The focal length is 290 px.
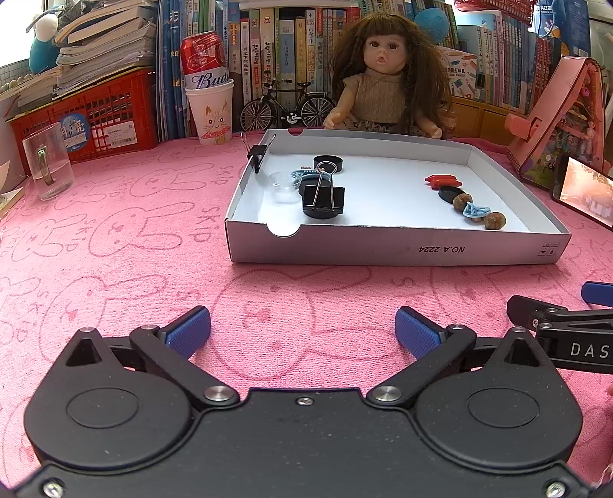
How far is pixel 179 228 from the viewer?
0.23 m

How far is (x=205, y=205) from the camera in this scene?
26.0 cm

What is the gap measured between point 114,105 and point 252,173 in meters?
0.35

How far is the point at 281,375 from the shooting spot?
0.429ft

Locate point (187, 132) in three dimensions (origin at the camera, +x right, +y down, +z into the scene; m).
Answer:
(-0.209, -0.194, 0.453)

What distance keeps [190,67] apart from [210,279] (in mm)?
329

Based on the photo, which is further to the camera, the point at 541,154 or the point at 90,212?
the point at 541,154

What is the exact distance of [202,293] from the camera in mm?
173

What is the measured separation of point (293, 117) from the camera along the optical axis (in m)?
0.46

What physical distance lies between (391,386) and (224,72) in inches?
17.25

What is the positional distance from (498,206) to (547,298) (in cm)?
14.3

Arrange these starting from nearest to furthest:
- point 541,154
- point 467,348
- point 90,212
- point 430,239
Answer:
point 467,348
point 430,239
point 90,212
point 541,154

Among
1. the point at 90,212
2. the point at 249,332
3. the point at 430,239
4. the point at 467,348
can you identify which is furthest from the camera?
the point at 90,212

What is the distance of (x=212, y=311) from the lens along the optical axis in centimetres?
16.2

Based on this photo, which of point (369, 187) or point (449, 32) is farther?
point (449, 32)

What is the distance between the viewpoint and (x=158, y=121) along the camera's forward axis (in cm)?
43.1

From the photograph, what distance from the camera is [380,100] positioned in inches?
15.14

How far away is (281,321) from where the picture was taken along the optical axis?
0.16m

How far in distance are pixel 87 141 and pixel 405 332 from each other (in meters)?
0.59

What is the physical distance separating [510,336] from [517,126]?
0.45 meters

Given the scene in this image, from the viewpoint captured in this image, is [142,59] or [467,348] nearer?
[467,348]

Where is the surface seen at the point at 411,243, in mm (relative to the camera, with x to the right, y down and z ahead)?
(70, 1, 181)

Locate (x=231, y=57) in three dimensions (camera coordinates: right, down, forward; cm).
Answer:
(-12.6, -32.0, 41.1)
